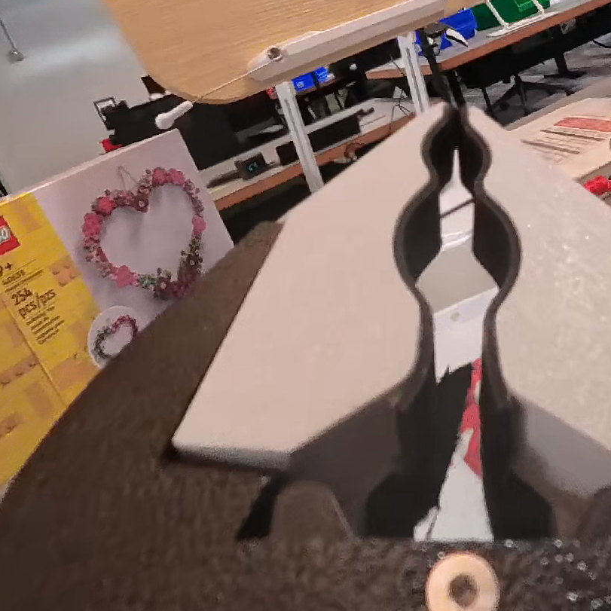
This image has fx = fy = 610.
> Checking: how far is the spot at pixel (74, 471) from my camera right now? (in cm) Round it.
7 centimeters
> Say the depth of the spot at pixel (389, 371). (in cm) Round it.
8 centimeters
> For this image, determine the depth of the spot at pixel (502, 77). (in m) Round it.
1.80 meters
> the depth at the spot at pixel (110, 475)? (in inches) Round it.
3 inches
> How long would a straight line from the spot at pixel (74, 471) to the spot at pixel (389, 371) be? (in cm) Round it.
3 centimeters
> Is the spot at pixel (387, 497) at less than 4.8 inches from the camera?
nope
